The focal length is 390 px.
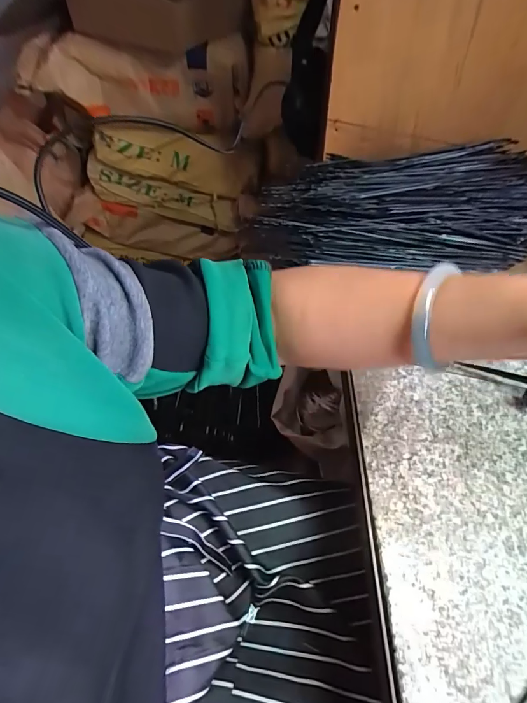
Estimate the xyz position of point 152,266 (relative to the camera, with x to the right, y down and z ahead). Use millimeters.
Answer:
(-78, -59, 275)

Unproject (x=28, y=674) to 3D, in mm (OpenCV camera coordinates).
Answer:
(-119, 163, 199)

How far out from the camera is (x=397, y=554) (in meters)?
0.323

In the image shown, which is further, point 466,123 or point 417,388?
point 466,123

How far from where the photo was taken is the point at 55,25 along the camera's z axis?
3.044 feet

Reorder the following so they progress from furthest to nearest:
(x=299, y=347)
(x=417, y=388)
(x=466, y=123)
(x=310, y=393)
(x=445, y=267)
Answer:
(x=310, y=393) > (x=466, y=123) > (x=417, y=388) > (x=299, y=347) > (x=445, y=267)

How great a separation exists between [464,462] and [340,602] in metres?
0.226

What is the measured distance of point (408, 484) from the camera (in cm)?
35.8

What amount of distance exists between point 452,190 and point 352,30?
0.235m

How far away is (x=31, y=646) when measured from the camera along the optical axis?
0.663 ft

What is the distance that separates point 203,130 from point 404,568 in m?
1.086

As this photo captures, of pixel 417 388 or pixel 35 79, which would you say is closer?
pixel 417 388

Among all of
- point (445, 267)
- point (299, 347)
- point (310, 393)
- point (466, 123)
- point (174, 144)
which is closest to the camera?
point (445, 267)

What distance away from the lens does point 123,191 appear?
1.243 meters

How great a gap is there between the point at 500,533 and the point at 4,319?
1.289 ft

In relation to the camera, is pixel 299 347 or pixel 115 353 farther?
pixel 299 347

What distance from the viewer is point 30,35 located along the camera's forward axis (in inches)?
34.59

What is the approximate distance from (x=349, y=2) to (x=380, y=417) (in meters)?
0.468

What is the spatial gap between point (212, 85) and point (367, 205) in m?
0.646

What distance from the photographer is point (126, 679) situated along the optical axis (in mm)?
277

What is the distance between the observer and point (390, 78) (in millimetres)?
529

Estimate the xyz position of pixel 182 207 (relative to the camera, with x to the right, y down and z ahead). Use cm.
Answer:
(-25.6, -45.7, 125.1)

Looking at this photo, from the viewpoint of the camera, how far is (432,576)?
1.030ft
